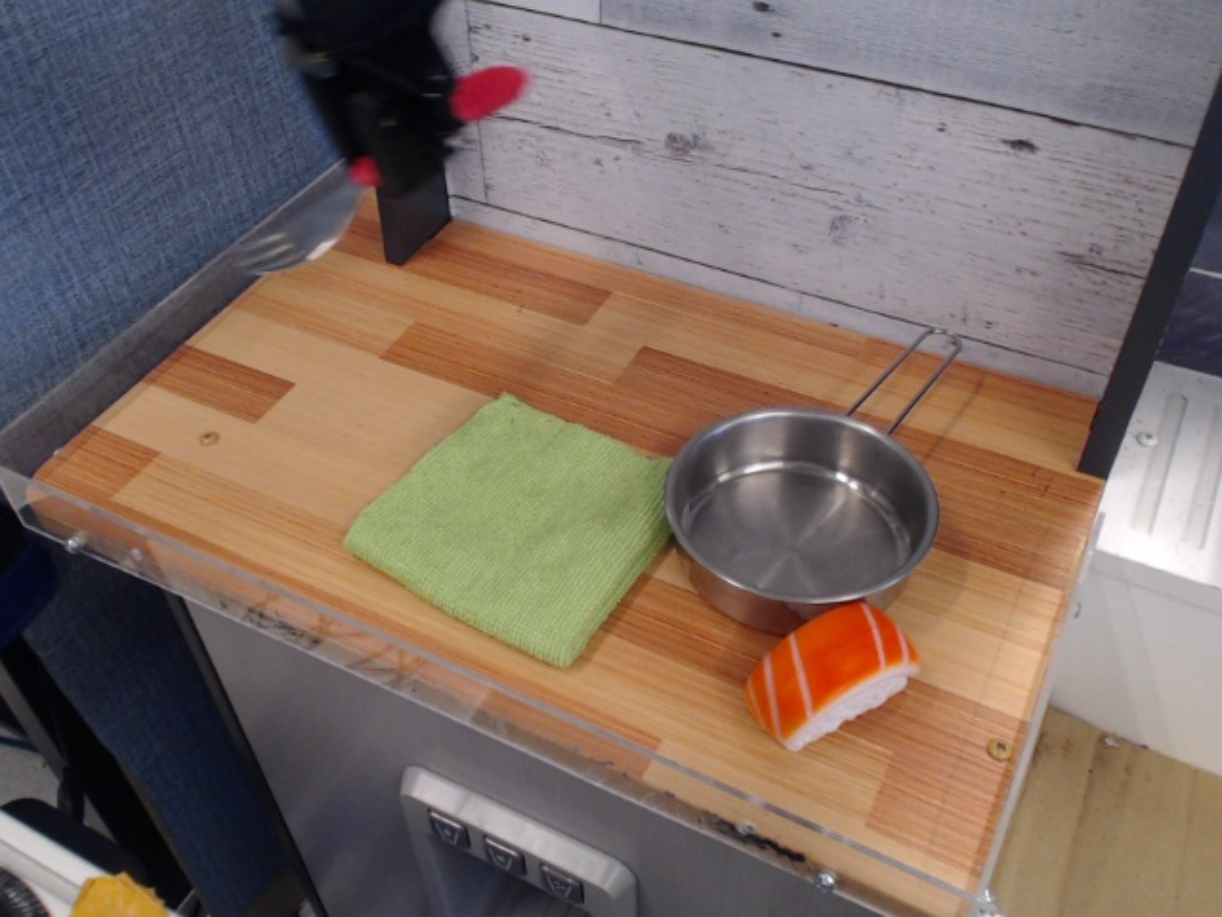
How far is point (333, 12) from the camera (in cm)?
37.0
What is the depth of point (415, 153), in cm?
42.6
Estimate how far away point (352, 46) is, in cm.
38.1
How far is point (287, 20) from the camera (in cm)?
42.3
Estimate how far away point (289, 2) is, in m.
0.399
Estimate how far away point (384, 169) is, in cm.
42.0
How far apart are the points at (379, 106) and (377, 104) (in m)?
0.001
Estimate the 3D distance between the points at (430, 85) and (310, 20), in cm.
5.2
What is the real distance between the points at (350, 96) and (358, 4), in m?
0.060
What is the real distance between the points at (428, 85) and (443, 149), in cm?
2.6
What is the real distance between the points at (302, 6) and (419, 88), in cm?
5.2
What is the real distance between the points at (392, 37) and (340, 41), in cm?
1.7
